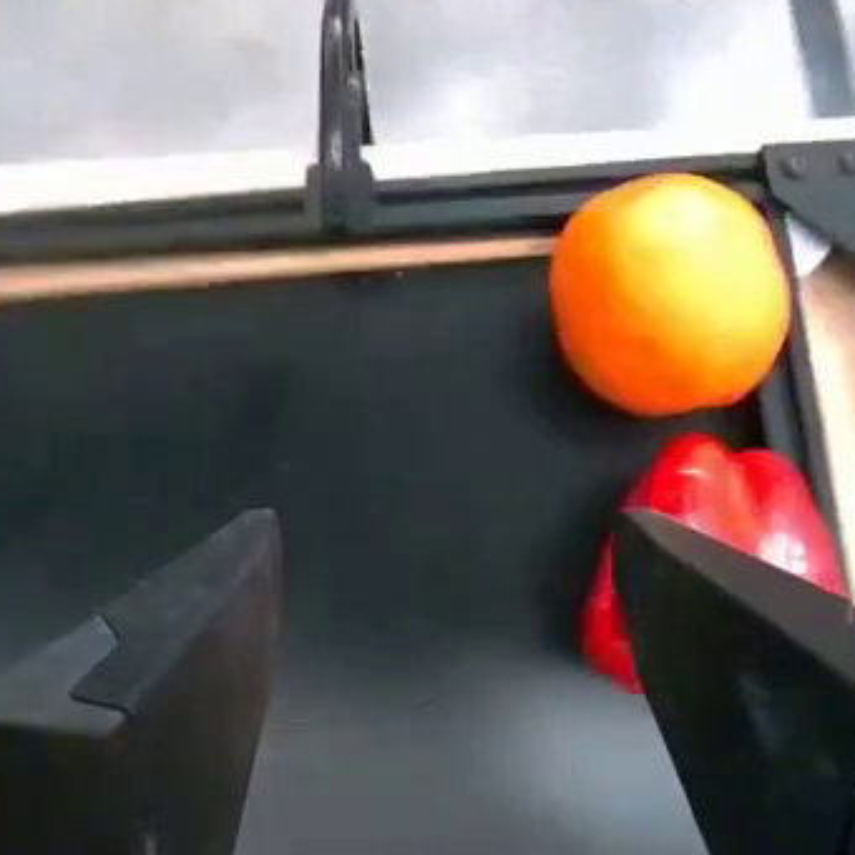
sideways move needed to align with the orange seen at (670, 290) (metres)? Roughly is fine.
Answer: right by 0.07
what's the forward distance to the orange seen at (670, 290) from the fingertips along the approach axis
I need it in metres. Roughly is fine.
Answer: 0.14
